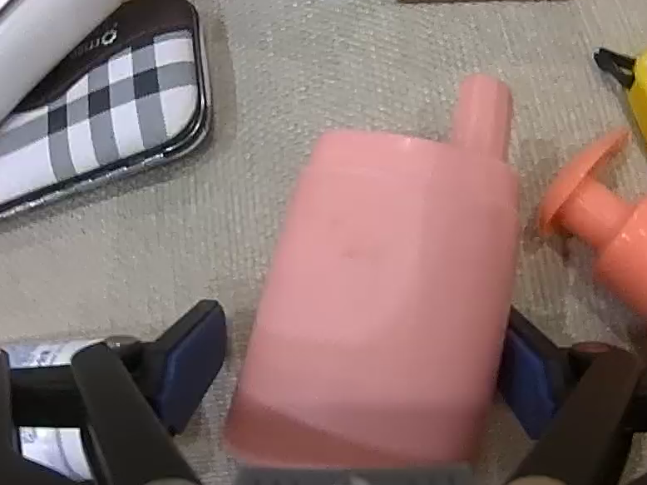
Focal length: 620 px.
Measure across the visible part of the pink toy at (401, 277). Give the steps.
True size ≈ 4.3 cm
Edges: (278, 247), (509, 304)
Size in the image = √((509 − 278)² + (304 − 247)²) = 238 px
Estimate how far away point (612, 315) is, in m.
0.14
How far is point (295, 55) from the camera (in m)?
0.19
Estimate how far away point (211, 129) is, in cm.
18.1
